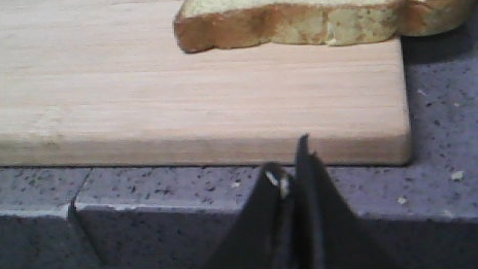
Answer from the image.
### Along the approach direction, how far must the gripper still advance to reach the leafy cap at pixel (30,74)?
No leafy cap in this image

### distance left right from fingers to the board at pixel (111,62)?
Left by 3.4 in

